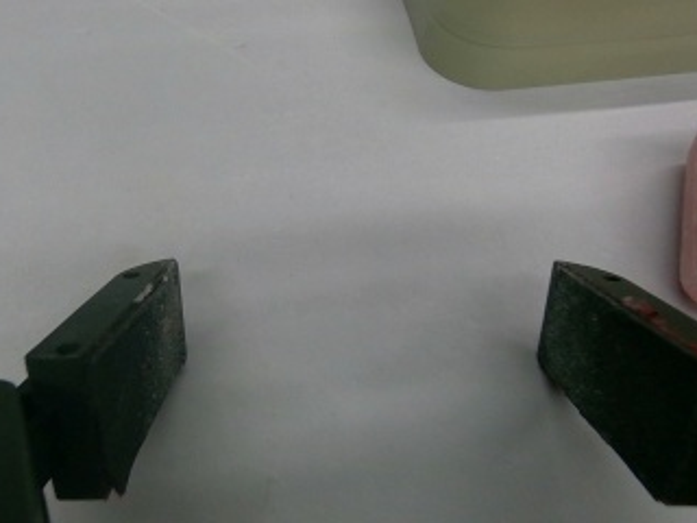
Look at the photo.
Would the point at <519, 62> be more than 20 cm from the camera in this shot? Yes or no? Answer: No.
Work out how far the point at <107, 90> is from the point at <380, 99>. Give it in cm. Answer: Close to 8.2 cm.
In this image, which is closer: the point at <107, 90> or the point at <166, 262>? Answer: The point at <166, 262> is nearer.
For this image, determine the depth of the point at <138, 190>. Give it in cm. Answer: 12.1 cm, roughly.
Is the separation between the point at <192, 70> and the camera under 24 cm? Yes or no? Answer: Yes.
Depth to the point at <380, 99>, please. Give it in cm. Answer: The point at <380, 99> sits about 14.1 cm away.
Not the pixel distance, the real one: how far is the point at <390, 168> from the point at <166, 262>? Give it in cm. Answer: My estimate is 6.7 cm.
